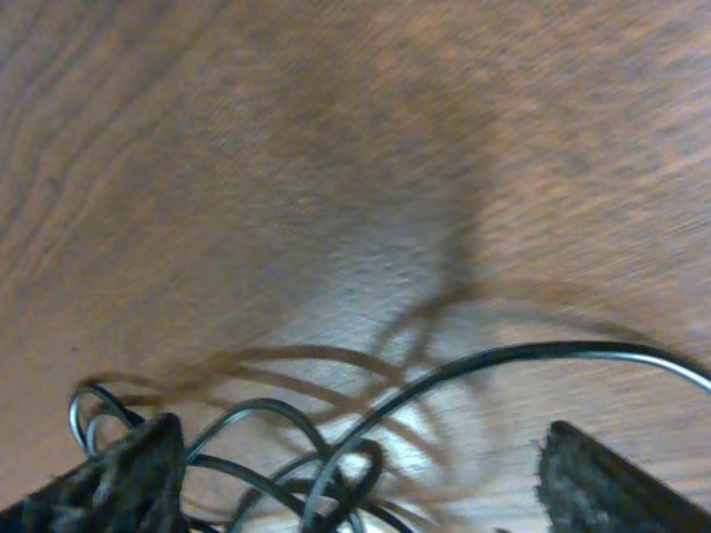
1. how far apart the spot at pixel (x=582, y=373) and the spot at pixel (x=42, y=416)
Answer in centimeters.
Around 24.1 cm
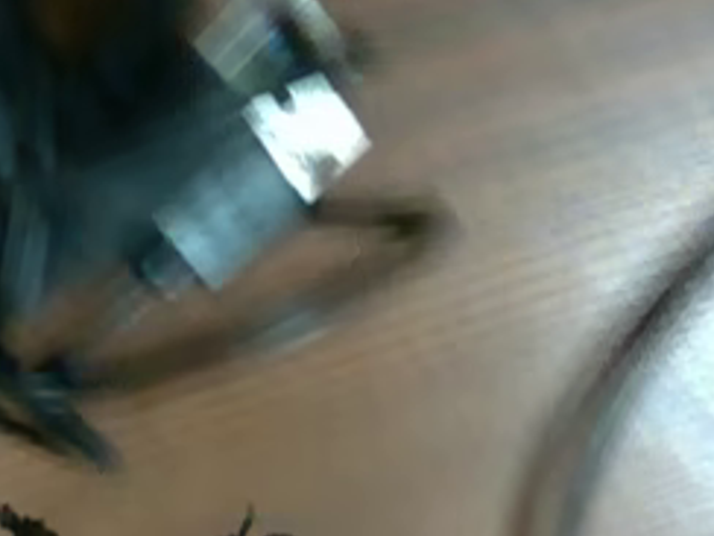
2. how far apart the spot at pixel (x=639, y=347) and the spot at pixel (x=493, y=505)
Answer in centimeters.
Around 3.2 cm
